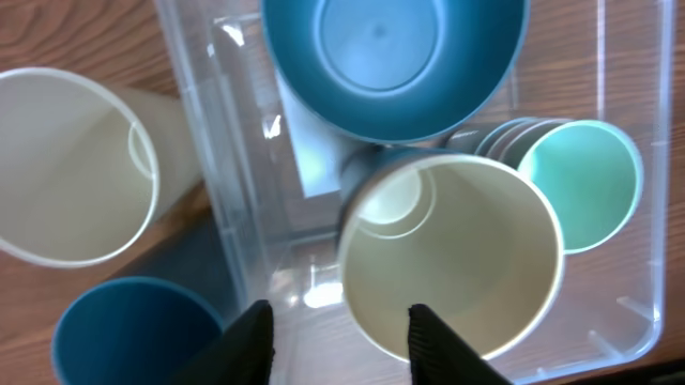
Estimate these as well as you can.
[request] Estimate how far from the lens the point at <459, 89> is. Measure in metres.
[reply] 0.259 m
[request] Who is nearer to the camera, the point at <622, 278> or the point at <77, 198>?
[reply] The point at <77, 198>
[request] Which one is deeper in the image, the point at <629, 178> or the point at <143, 56>?
[reply] The point at <143, 56>
[request] For this image, is the point at <119, 119> less than 0.2 m away from the camera?
[reply] Nope
[request] How far off is the point at <243, 116> from whoever took this picture in metres?
[reply] 0.315 m
